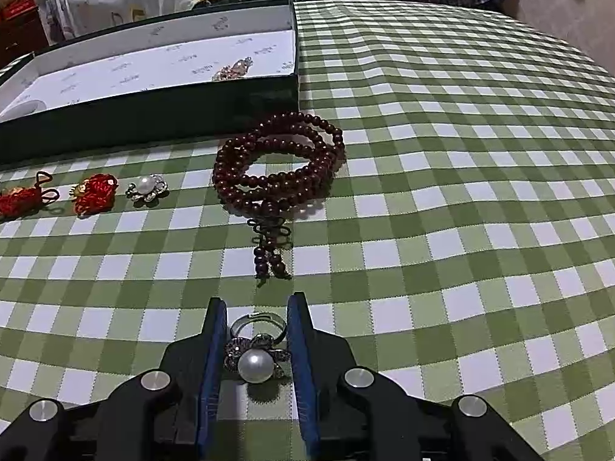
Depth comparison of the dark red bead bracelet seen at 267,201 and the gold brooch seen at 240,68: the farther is the gold brooch.
